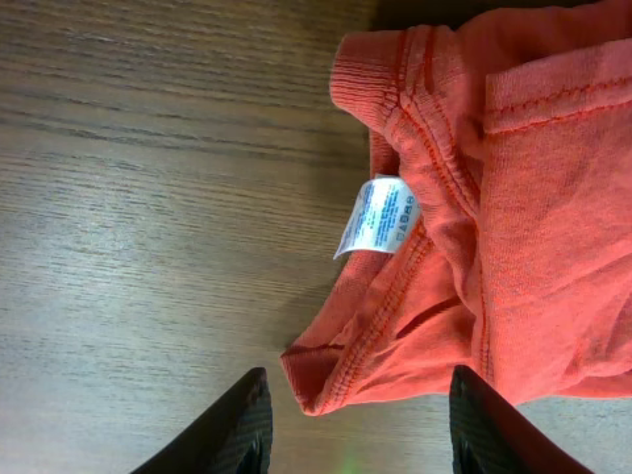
### What distance separates the white tag from the camera?
[A] 15.2 cm
[B] 7.3 cm
[A] 15.2 cm

### Give the depth of the orange-red fabric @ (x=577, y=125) relative to the camera.
[A] 2.3 cm
[B] 10.5 cm
[C] 22.4 cm
[D] 4.9 cm
[B] 10.5 cm

### Does the orange-red fabric lie on the left-hand or right-hand side of the gripper?
[A] left
[B] right
[B] right

### Move the end effector until it points at the white tag — how far in each direction, sideways and vertical?
0.9 cm to the right, 1.4 cm up

